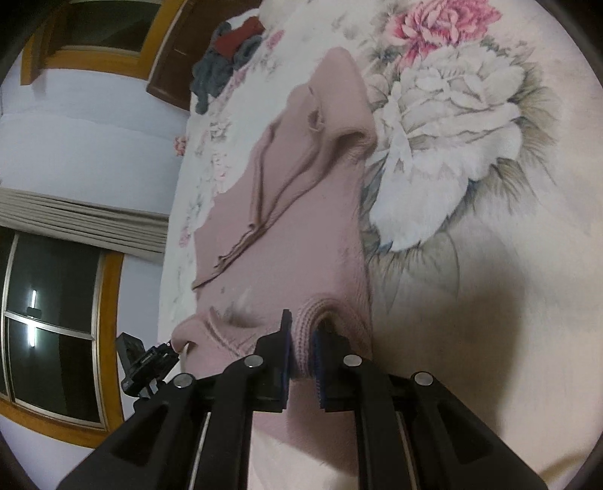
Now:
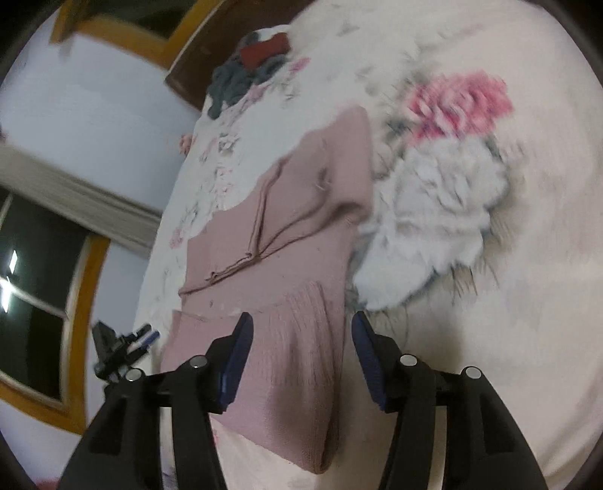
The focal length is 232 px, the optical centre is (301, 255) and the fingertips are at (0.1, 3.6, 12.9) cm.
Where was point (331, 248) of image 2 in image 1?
[337, 191]
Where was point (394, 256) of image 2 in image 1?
[414, 177]
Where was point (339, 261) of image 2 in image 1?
[349, 202]
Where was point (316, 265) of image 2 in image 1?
[324, 215]
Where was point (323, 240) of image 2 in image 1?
[327, 186]
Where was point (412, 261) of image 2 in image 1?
[439, 176]
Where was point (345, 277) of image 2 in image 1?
[358, 217]
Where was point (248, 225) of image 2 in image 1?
[247, 196]
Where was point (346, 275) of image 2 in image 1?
[359, 215]
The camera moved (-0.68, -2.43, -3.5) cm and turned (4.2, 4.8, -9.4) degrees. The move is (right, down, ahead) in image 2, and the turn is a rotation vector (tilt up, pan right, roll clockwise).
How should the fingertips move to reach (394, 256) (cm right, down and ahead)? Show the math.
In image 1: (414, 177)
Lens distortion: too large to triangulate
Depth by eye ≈ 14.8 cm
Right of the camera ≈ 6.2 cm
Down from the camera ≈ 0.1 cm
From the fingertips = (right, down, depth) − fingertips = (6.2, 0.1, 14.8) − (0.1, 3.6, 12.9) = (6.1, -3.5, 1.9) cm
Between the fingers? no
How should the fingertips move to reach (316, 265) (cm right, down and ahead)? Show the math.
In image 1: (324, 215)
Lens distortion: small
Without the rotation = (324, 215) rotated by (-4.2, -4.8, 9.4) degrees = (309, 235)
Parallax in y = 235 − 265 = -30 px
Pixels from centre = 235 − 255 = -20 px
Depth = (focal length × move down − pixels from centre × move ahead) / parallax = (232 × (-2.43) − (-20) × (-3.5)) / (-30) = (-563.76 − 70) / (-30) = -633.76 / (-30) = 21.1 cm
Right of the camera = (x − centre x) × depth / focal length = (316 − 301) × 21.1 / 232 = 1.4 cm
Down from the camera = (y − centre y) × depth / focal length = (265 − 255) × 21.1 / 232 = 0.9 cm
From the fingertips = (right, down, depth) − fingertips = (1.4, 0.9, 21.1) − (0.1, 3.6, 12.9) = (1.3, -2.7, 8.2) cm
Between the fingers? no
